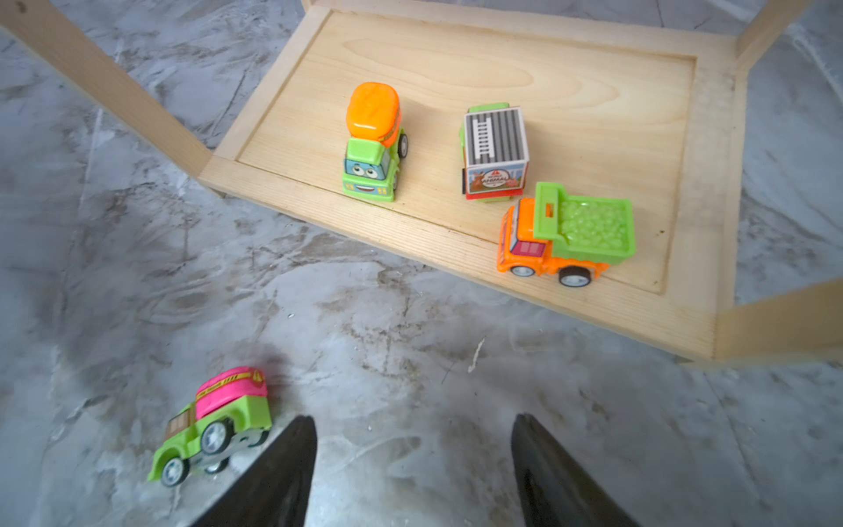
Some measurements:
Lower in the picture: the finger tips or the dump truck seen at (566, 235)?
the finger tips

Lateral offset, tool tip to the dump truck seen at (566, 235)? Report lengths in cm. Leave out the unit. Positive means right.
+6.0

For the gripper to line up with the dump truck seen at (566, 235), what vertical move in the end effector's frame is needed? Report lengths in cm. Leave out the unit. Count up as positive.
+4.4

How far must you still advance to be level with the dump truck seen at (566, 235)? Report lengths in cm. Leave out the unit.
4.8

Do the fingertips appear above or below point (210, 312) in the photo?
below

